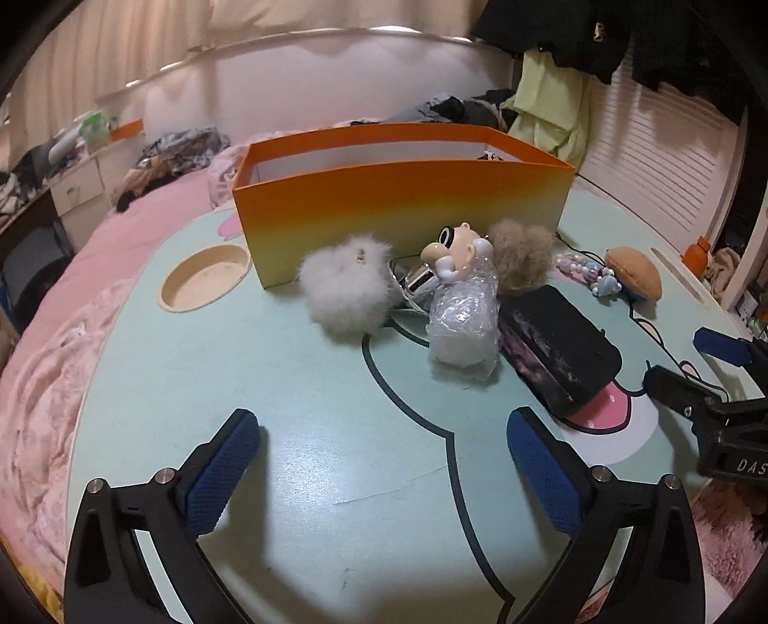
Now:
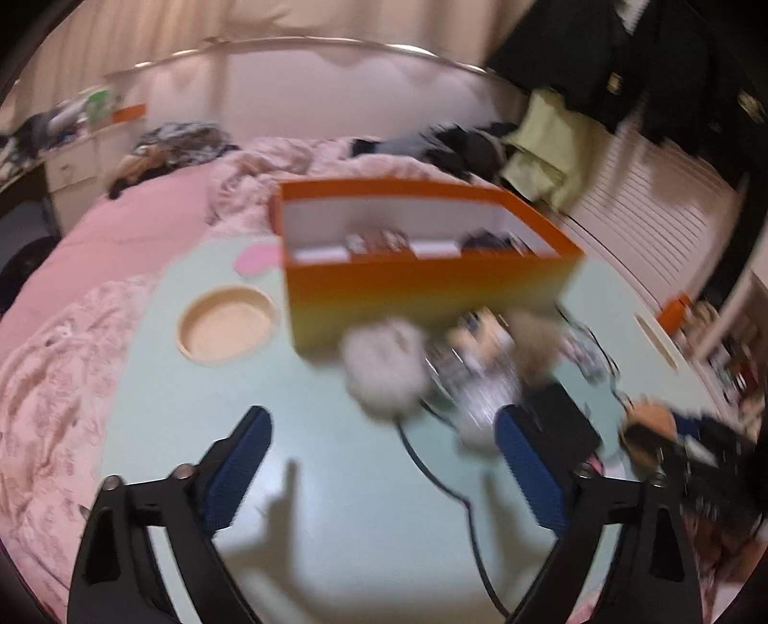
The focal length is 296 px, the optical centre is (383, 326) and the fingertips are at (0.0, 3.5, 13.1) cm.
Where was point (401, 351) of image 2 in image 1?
[360, 264]
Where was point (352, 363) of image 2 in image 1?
[309, 284]
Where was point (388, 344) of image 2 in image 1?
[346, 260]
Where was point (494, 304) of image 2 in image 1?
[476, 222]
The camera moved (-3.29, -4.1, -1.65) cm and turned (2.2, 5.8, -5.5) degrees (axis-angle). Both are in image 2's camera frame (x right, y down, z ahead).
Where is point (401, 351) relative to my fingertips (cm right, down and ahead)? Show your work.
Match in image 1: (360, 264)
Lens distortion: small
Corrected for the turn = (360, 264) rotated by (-2.2, -5.8, 5.5) degrees = (335, 272)
Parallax in y = 272 − 351 = -79 px
Pixels from centre = 272 − 326 = -54 px
Depth = (focal length × move down − pixels from centre × move ahead) / parallax = (296 × (-4.1) − (-54) × (-1.65)) / (-79) = (-1213.6 − 89.1) / (-79) = -1302.7 / (-79) = 16.5 cm
Right of the camera = (x − centre x) × depth / focal length = (401 − 383) × 16.5 / 296 = 1.0 cm
Down from the camera = (y − centre y) × depth / focal length = (351 − 326) × 16.5 / 296 = 1.4 cm
Offset = (right, down, depth) − fingertips = (1.0, 1.4, 16.5) − (0.0, 3.5, 13.1) = (1.0, -2.1, 3.4) cm
Between the fingers? no
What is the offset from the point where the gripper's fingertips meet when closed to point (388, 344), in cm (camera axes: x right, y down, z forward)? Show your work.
Match in image 1: (346, 260)
Lens distortion: small
Corrected for the turn = (346, 260) rotated by (-2.2, -5.8, 5.5) degrees = (322, 266)
Parallax in y = 266 − 344 = -78 px
Pixels from centre = 266 − 326 = -60 px
Depth = (focal length × move down − pixels from centre × move ahead) / parallax = (296 × (-4.1) − (-60) × (-1.65)) / (-78) = (-1213.6 − 99) / (-78) = -1312.6 / (-78) = 16.8 cm
Right of the camera = (x − centre x) × depth / focal length = (388 − 383) × 16.8 / 296 = 0.3 cm
Down from the camera = (y − centre y) × depth / focal length = (344 − 326) × 16.8 / 296 = 1.0 cm
Offset = (right, down, depth) − fingertips = (0.3, 1.0, 16.8) − (0.0, 3.5, 13.1) = (0.3, -2.5, 3.7) cm
Between the fingers? no
